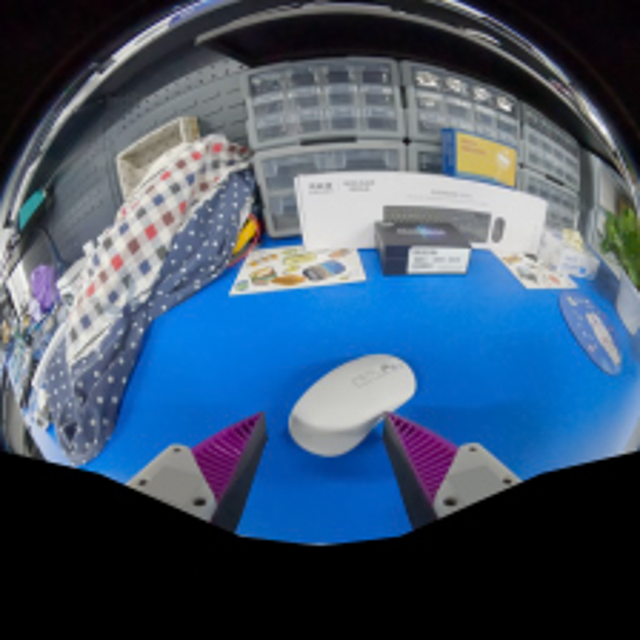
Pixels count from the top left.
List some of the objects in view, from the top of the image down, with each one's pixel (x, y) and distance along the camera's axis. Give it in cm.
blue and yellow box: [467, 155]; 29.2 cm
plastic drawer cabinet: [427, 158]; 35.9 cm
plastic drawer cabinet: [275, 172]; 40.1 cm
small black box: [404, 247]; 32.9 cm
checkered cloth: [127, 261]; 28.0 cm
sticker sheet: [287, 267]; 41.0 cm
white computer mouse: [347, 401]; 19.0 cm

